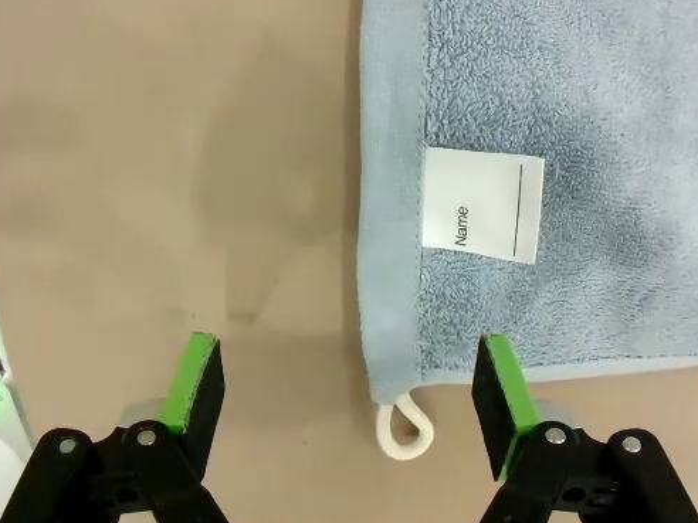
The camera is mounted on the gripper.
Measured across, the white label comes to three centimetres.
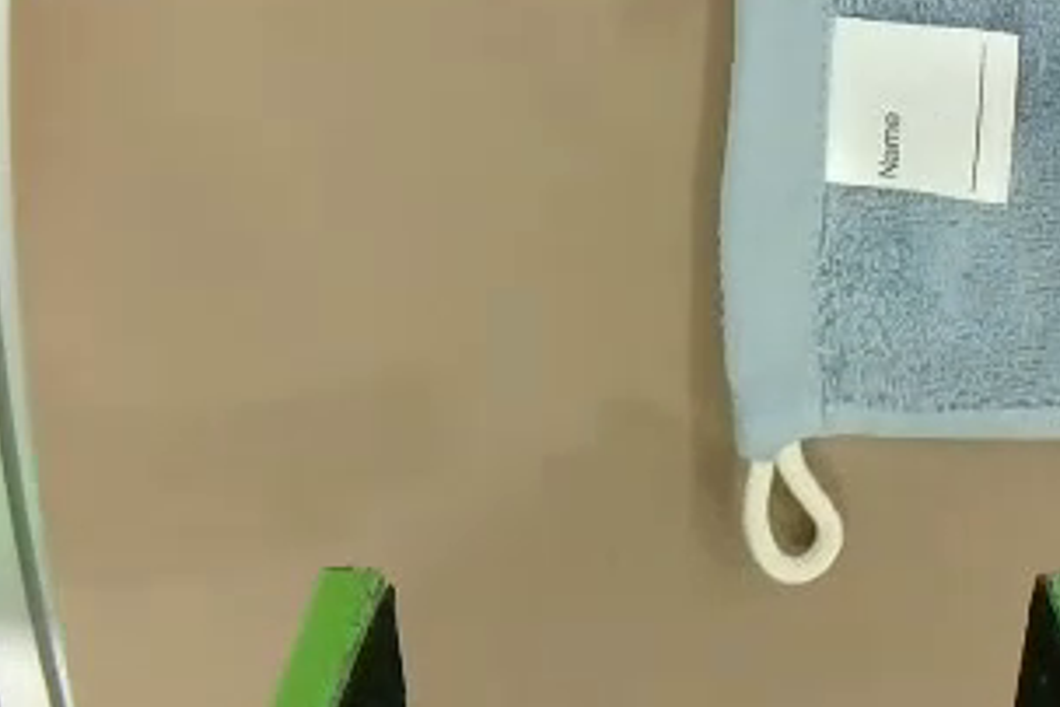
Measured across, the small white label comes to four centimetres.
